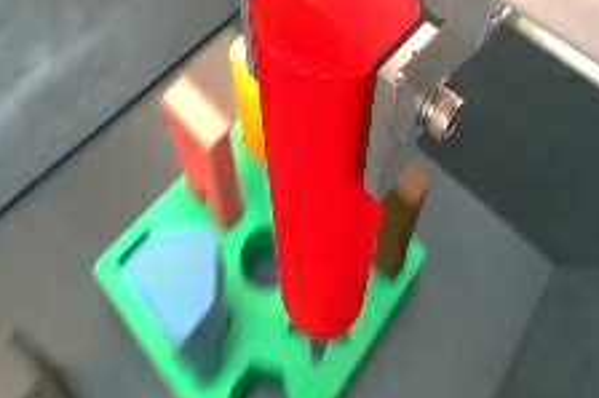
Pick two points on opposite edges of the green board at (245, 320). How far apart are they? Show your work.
True span ≈ 24.1 cm
Edges: (118, 239), (345, 384)
Span in the image = sqrt((345 - 118)^2 + (384 - 239)^2) = 269 px
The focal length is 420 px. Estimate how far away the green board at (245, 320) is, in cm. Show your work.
Distance = focal length * true span / span in the image = 420 * 24.1 / 269 = 37.6 cm
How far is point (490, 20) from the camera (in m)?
0.090
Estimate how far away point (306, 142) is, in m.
0.127
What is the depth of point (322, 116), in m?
0.119
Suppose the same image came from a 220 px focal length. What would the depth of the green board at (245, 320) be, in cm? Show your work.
Distance = focal length * true span / span in the image = 220 * 24.1 / 269 = 19.7 cm
